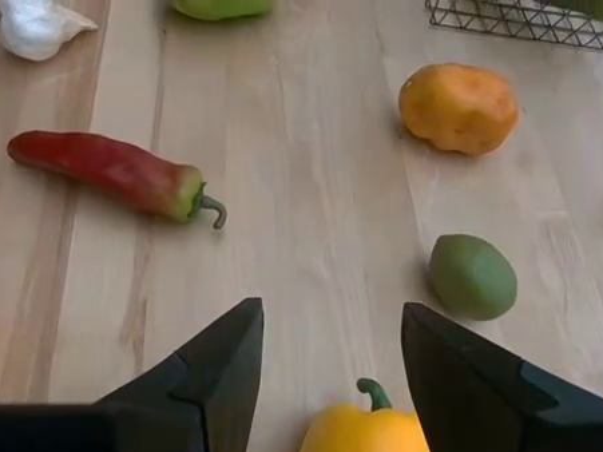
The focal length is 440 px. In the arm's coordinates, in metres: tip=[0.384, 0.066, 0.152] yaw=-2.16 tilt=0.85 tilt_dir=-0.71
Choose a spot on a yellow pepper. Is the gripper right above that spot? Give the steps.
Yellow pepper: at (365, 443)
Where the gripper would land: (278, 403)
Offset right in the picture ~ 0.032 m
Offset up in the picture ~ -0.024 m
Picture right, in the arm's axes = (cos(yaw), sin(yaw)) = (cos(-2.16), sin(-2.16)) = (-0.556, -0.831)
Picture up, in the arm's axes = (-sin(yaw), cos(yaw)) = (0.831, -0.556)
Move = offset right * picture right + offset up * picture up = 0.032 * (-0.556, -0.831) + (-0.024) * (0.831, -0.556) = (-0.038, -0.013) m
New position = tip + move = (0.384, 0.066) + (-0.038, -0.013) = (0.346, 0.053) m
Distance to move = sqrt((-0.038)**2 + (-0.013)**2) = 0.040 m
Lined up (within 0.02 m)? 0.040 >= 0.02, so no
